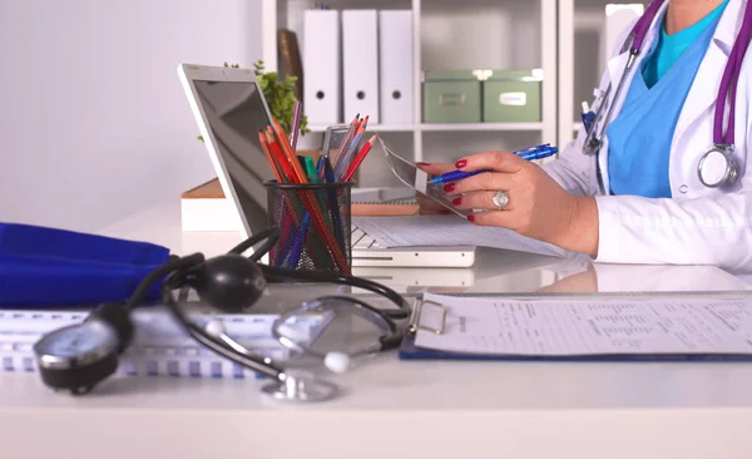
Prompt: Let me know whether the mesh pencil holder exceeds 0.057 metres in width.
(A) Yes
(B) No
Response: A

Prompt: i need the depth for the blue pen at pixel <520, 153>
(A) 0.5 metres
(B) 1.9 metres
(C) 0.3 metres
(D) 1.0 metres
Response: B

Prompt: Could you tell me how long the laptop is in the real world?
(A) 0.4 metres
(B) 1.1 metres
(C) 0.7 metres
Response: A

